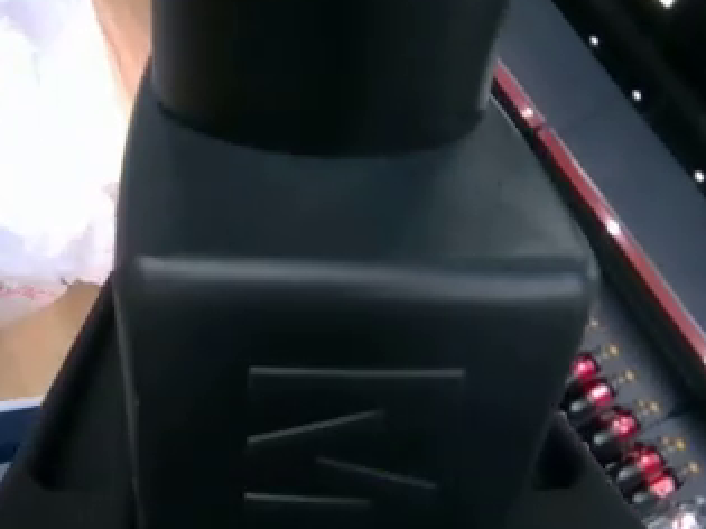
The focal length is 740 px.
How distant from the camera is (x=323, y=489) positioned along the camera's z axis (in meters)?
0.065

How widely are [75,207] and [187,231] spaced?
321 millimetres

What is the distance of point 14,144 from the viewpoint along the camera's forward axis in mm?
378

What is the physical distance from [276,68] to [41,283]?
258 mm

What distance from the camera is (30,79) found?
1.323 feet

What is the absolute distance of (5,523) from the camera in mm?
68

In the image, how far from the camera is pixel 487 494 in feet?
0.224

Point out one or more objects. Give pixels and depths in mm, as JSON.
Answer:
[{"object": "black bottle", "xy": [330, 344], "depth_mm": 57}]

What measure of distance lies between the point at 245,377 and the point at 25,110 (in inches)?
15.46

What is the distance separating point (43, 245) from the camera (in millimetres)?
304

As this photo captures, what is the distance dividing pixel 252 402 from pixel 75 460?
0.031m

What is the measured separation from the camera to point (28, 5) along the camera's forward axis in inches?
15.76

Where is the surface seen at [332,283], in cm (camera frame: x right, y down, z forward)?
(-0.2, 0.2, 5.5)

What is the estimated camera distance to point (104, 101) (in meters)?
0.419

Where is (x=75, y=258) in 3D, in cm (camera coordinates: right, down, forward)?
(-12.3, -0.2, 30.7)
